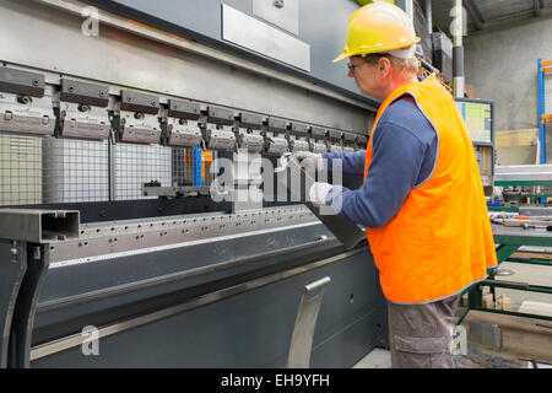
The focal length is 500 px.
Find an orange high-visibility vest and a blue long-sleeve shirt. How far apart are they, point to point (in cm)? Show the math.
Orange high-visibility vest: at (436, 214), depth ≈ 133.5 cm
Blue long-sleeve shirt: at (387, 166), depth ≈ 130.5 cm
Gap across the image ≈ 18.5 cm
Depth gap = 133.5 - 130.5 = 3.0 cm
Total distance = √(gap across the image² + depth gap²) = √(18.5² + 3.0²) = 18.7 cm
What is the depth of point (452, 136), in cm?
133.2
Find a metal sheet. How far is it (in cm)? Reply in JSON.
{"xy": [328, 220], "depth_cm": 164.0}
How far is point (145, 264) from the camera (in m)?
1.514
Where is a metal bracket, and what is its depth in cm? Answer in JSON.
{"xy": [306, 324], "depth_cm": 169.5}
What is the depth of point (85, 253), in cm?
138.6
